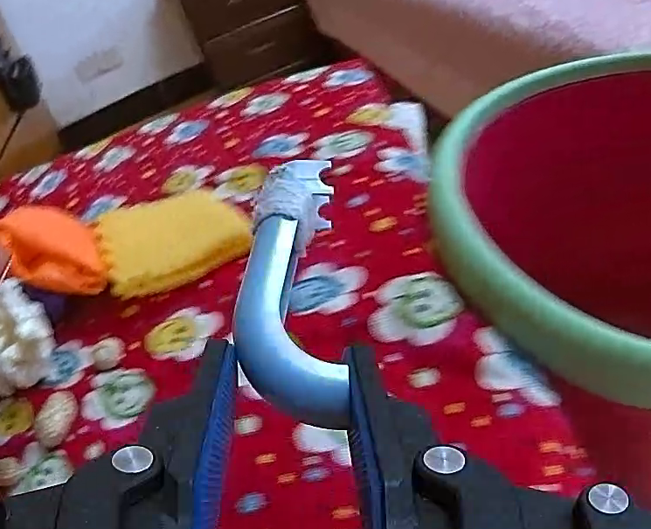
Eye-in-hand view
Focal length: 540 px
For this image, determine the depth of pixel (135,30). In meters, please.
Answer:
Roughly 1.838 m.
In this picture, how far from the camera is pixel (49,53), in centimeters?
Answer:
Roughly 176.0 cm.
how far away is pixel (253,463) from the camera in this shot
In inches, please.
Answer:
Roughly 7.8 in.
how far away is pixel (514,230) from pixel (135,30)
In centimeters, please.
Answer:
Roughly 192.6 cm.
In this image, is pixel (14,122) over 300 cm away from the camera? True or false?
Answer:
False.
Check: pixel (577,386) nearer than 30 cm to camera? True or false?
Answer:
True.
